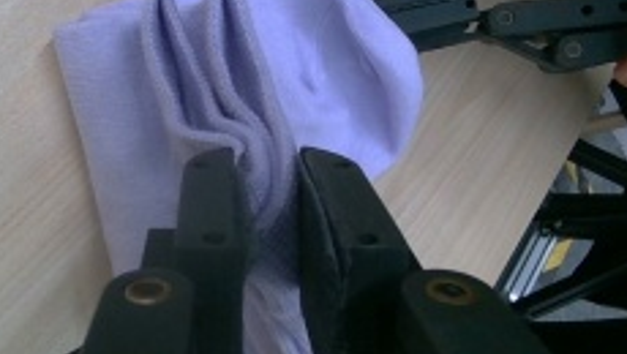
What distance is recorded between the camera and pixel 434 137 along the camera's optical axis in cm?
24.7

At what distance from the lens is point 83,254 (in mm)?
151

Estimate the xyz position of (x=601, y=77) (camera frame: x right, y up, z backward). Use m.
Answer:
(0.145, 0.052, -0.331)

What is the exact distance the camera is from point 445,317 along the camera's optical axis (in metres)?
0.068

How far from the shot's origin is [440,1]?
0.639 feet

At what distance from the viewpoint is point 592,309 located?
1.364m

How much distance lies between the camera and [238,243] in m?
0.074

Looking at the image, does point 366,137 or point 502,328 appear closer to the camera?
point 502,328

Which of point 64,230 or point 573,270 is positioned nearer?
point 64,230

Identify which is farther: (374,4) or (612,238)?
(612,238)

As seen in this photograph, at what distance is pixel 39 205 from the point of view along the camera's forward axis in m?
0.144

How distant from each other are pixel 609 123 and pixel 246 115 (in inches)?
61.14

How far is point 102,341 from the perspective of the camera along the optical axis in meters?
0.058

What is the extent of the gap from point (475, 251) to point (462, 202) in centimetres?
2.2

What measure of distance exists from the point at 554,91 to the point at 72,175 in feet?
0.778

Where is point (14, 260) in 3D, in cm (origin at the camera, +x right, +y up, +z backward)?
(-7.5, -2.1, -14.0)

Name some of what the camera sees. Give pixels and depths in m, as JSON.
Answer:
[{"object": "sock", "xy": [243, 66], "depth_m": 0.110}]

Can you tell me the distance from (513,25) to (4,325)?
0.172m
